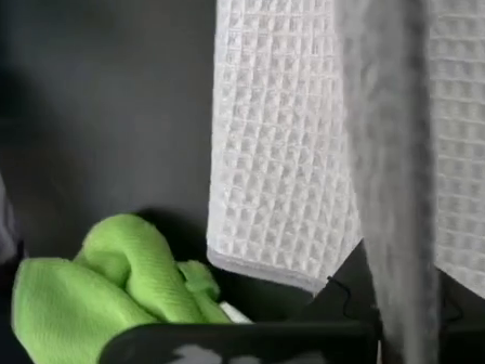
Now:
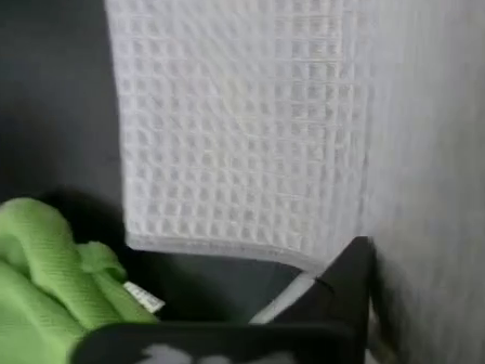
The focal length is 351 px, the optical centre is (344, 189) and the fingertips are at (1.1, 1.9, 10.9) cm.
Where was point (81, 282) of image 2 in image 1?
[185, 301]
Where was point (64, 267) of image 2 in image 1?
[170, 285]
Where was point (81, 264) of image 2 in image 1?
[186, 284]
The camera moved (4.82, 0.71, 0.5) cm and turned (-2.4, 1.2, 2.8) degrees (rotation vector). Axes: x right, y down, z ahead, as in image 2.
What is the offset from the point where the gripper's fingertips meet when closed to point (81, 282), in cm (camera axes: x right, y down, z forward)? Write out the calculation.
Match in image 1: (185, 301)
Lens distortion: small
With the camera's turn undone = (185, 301) rotated by (2.4, -1.2, -2.8) degrees = (183, 294)
Shift in x = 183 - 81 = 102 px
Pixels from centre = 183 - 344 = -161 px
Depth = (focal length * move right - pixels from centre * move ahead) / shift = (351 * 4.82 - (-161) * 0.5) / 102 = (1691.82 - (-80.5)) / 102 = 1772.32 / 102 = 17.4 cm
Right of the camera ~ -13.2 cm
Down from the camera ~ 4.7 cm
From the fingertips = (right, down, depth) - fingertips = (-13.2, 4.7, 17.4) - (1.1, 1.9, 10.9) = (-14.3, 2.8, 6.5) cm
Is that point where the fingertips would close? no
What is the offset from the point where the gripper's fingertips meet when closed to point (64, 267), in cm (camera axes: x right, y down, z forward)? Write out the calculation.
Match in image 1: (170, 285)
Lens distortion: small
With the camera's turn undone = (170, 285) rotated by (2.4, -1.2, -2.8) degrees = (167, 279)
Shift in x = 167 - 64 = 103 px
Pixels from centre = 167 - 344 = -177 px
Depth = (focal length * move right - pixels from centre * move ahead) / shift = (351 * 4.82 - (-177) * 0.5) / 103 = (1691.82 - (-88.5)) / 103 = 1780.32 / 103 = 17.3 cm
Right of the camera ~ -14.0 cm
Down from the camera ~ 3.9 cm
From the fingertips = (right, down, depth) - fingertips = (-14.0, 3.9, 17.3) - (1.1, 1.9, 10.9) = (-15.1, 2.0, 6.4) cm
Is that point where the fingertips would close? no
